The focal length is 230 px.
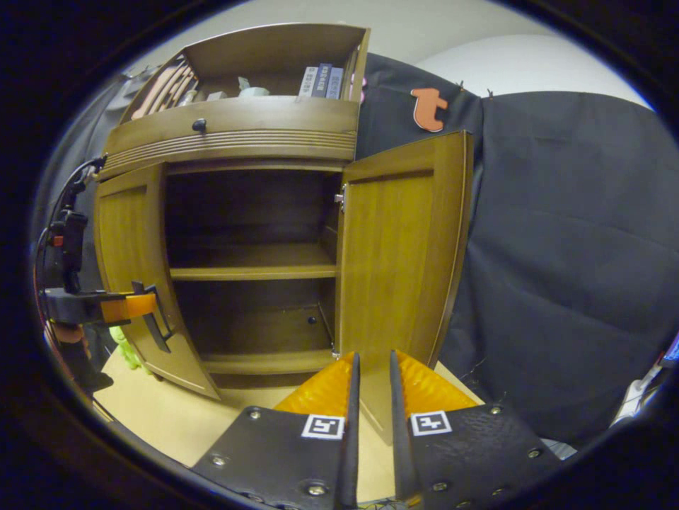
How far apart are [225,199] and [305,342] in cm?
53.4

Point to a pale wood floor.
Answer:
(177, 417)

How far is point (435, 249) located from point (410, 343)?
0.109 meters

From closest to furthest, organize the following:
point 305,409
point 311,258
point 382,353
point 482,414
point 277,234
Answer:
point 482,414, point 305,409, point 382,353, point 311,258, point 277,234

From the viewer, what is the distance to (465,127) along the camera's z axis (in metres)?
0.798

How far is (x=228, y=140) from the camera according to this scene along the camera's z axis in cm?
29.5

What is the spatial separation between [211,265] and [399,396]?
0.476 m

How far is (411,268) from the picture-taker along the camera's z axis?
201mm

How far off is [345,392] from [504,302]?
85.2cm

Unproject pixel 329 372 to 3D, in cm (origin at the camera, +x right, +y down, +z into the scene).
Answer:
(-0.8, 7.6, 11.5)

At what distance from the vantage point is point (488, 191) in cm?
77.7

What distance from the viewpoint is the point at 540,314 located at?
52.9 centimetres

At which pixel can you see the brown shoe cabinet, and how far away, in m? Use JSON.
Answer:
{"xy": [234, 134], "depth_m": 0.295}

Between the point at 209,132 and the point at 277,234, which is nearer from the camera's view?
the point at 209,132

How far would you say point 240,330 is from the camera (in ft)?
2.079

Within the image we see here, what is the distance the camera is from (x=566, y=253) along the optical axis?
1.522 ft

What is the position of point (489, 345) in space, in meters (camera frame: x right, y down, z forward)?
(0.585, 0.413, 0.700)

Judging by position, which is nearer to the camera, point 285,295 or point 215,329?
point 215,329

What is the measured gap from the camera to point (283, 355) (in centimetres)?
54.4
